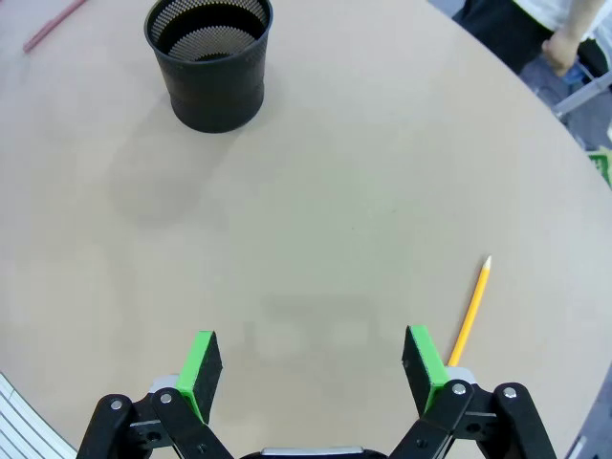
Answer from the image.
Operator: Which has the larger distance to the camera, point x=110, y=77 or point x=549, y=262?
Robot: Point x=549, y=262
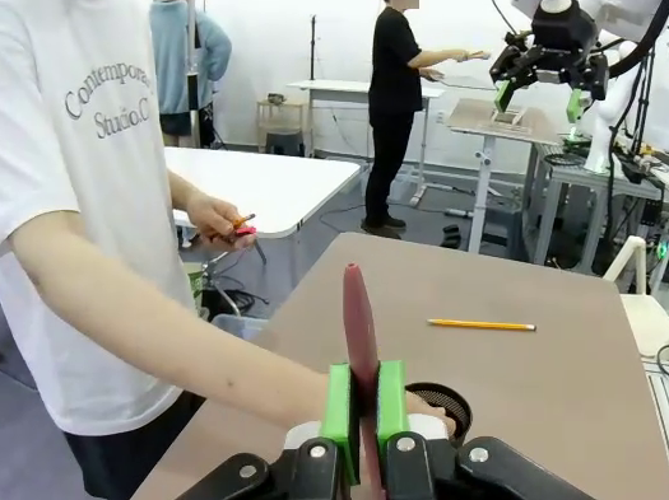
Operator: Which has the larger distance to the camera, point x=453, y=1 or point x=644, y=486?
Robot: Point x=453, y=1
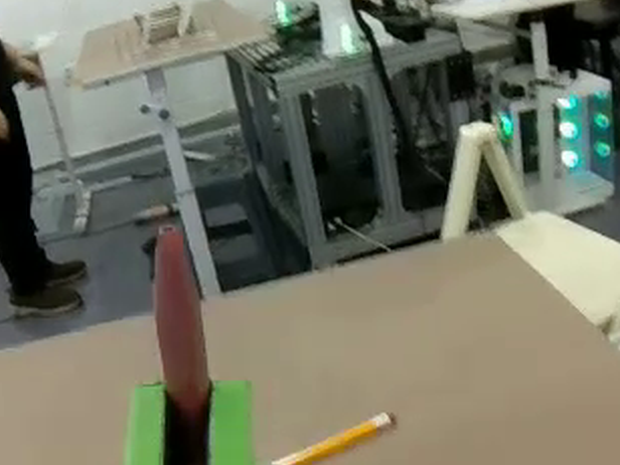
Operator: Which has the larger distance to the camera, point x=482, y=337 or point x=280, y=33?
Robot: Point x=280, y=33
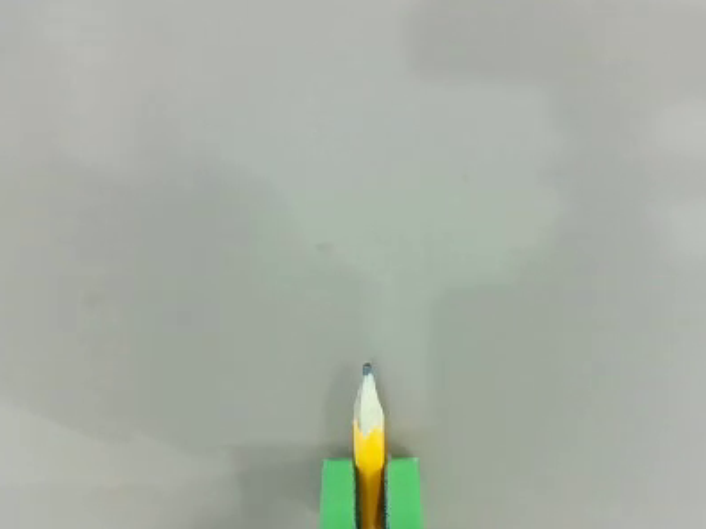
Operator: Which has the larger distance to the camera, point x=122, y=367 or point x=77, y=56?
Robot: Point x=122, y=367
